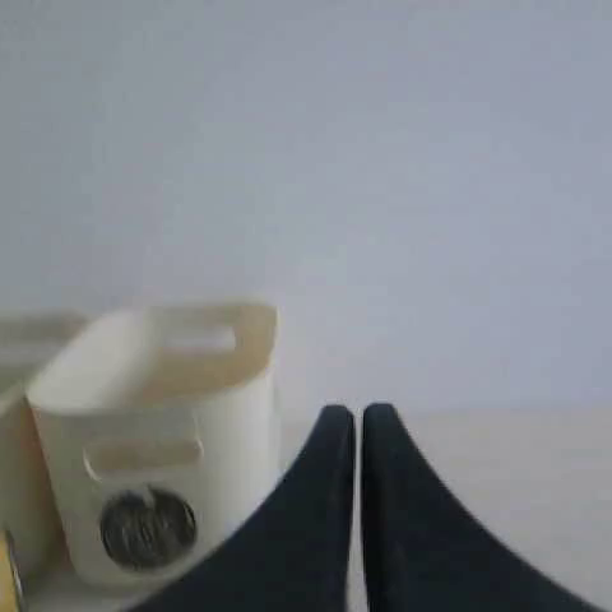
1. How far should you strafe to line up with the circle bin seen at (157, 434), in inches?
Left: 5.5 inches
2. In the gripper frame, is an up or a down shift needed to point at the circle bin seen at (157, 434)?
Down
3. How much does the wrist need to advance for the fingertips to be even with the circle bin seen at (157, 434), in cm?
27.2 centimeters
